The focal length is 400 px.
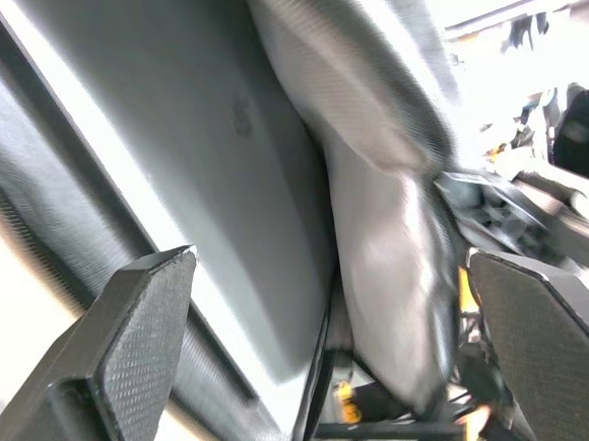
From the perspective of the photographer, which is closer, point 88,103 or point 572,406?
point 572,406

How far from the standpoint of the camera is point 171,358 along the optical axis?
8.7 centimetres

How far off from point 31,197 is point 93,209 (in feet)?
0.059

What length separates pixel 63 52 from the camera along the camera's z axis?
126mm

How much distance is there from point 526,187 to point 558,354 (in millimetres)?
136

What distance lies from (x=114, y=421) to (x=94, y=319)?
0.057ft

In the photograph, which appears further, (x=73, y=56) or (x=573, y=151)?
(x=573, y=151)

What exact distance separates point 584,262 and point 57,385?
193 mm

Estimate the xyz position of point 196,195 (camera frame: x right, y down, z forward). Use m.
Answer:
(-0.046, -0.012, 0.188)

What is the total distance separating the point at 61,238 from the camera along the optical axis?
115mm

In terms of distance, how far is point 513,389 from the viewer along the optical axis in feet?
0.278

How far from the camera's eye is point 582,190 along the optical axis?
18.1 cm

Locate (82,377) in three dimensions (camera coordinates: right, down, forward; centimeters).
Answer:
(-3.2, 2.4, 5.9)

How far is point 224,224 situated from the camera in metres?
0.205

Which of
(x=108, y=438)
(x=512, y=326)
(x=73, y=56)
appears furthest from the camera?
(x=73, y=56)

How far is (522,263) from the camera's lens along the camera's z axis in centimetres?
8.8

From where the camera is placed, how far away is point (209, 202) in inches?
7.73

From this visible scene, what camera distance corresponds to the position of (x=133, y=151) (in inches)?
5.84

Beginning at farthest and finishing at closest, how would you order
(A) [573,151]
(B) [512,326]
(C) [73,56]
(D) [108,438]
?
(A) [573,151] > (C) [73,56] > (B) [512,326] > (D) [108,438]

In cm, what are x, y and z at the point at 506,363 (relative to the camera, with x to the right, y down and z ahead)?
(4.8, 3.2, 8.9)

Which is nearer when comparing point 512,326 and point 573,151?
point 512,326
